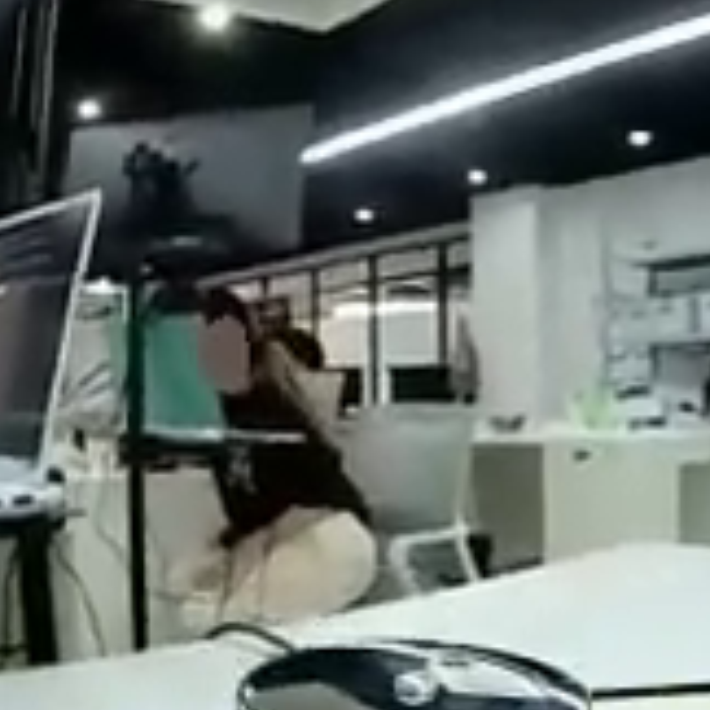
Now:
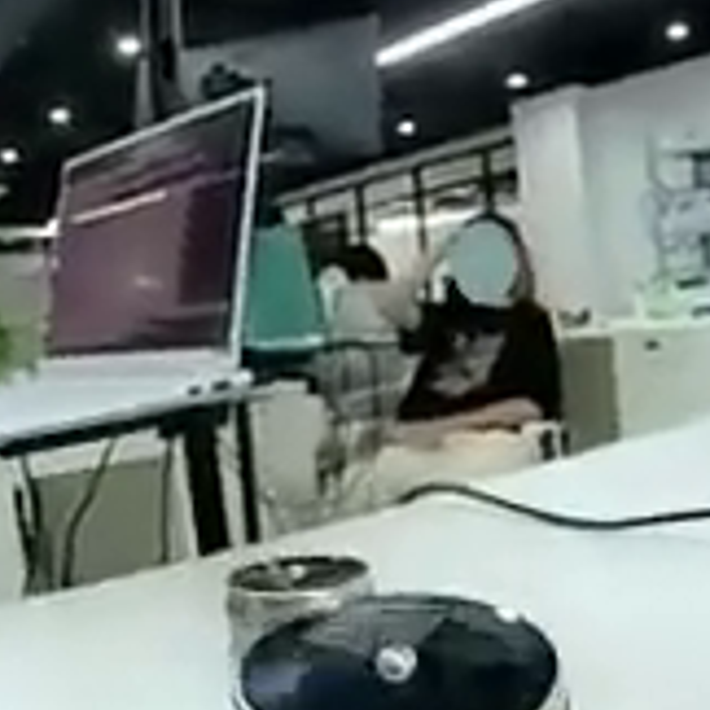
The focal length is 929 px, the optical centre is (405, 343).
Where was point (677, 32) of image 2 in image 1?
[639, 139]
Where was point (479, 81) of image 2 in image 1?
[436, 173]
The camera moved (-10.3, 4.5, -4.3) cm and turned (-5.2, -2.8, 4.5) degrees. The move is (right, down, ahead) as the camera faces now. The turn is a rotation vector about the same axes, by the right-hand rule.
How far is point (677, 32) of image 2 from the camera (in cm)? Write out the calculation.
Same point in image 1: (639, 139)
Lens distortion: too large to triangulate
Estimated depth ≈ 574.9 cm
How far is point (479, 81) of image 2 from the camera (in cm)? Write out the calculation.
Same point in image 1: (436, 173)
Lens distortion: too large to triangulate
Estimated depth ≈ 584.0 cm
